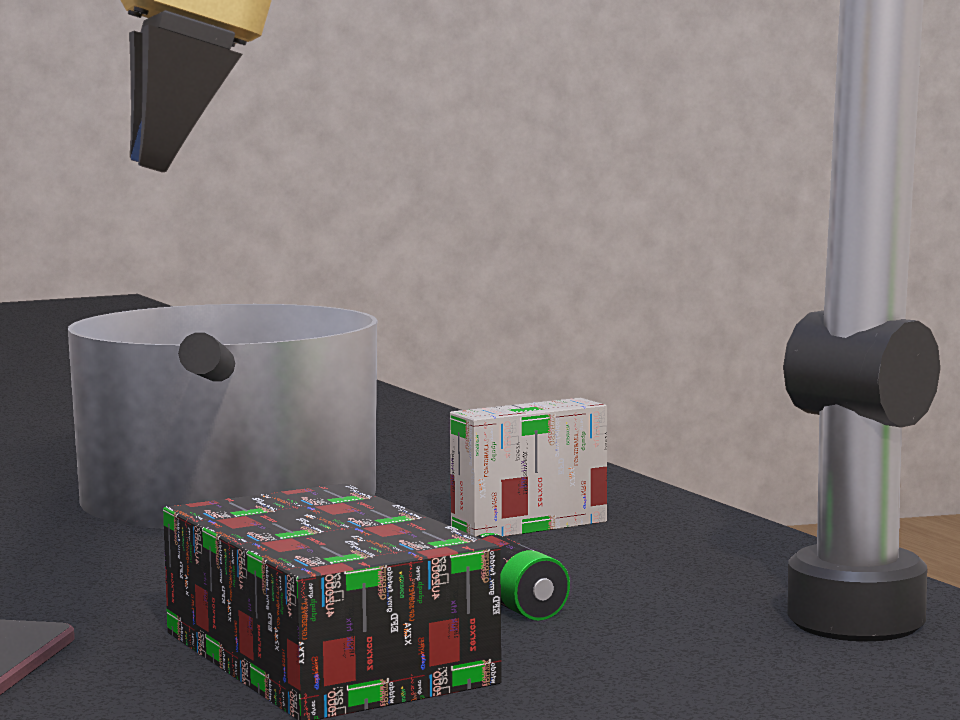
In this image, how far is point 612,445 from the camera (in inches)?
180.90

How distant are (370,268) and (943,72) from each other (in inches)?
57.32

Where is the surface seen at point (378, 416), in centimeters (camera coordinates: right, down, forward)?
(-8.2, 4.5, 156.9)

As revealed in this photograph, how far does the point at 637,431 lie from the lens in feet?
15.105

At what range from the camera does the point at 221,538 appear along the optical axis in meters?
0.907

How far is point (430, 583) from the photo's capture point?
870 mm

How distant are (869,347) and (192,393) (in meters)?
0.436

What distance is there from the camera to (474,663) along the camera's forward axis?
888mm

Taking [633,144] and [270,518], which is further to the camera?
[633,144]

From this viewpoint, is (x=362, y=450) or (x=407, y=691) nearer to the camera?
(x=407, y=691)

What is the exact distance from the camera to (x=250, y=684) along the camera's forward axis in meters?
0.892

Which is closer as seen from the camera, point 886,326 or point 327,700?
point 327,700

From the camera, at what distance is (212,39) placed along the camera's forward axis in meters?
0.617

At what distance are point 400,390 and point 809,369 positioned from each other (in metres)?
0.768

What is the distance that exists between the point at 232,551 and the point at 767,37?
3814mm

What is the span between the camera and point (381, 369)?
4439 millimetres

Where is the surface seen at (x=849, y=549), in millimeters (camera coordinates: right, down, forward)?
(182, 93, 962)

